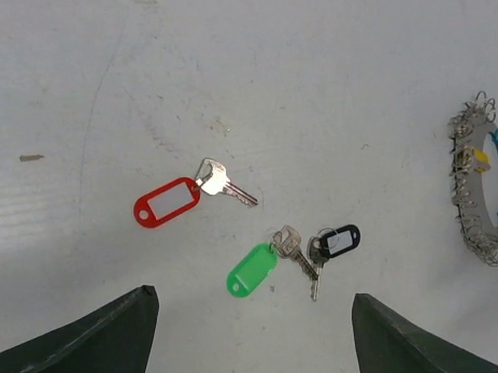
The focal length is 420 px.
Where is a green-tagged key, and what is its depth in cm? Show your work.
Position in the image: (253, 270)
Edges: (230, 293), (275, 248)
Apparent span = √((275 − 230)² + (293 − 248)²) = 64 px
Actual span ≈ 4.9 cm
Distance = focal length × actual span / apparent span = 420 × 4.9 / 64 = 32.2 cm
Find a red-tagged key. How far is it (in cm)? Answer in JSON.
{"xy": [170, 201], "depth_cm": 28.4}
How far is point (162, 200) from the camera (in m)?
0.28
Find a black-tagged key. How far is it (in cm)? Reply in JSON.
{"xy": [339, 243], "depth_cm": 36.5}
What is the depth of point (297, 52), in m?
0.34
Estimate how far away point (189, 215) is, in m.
0.29
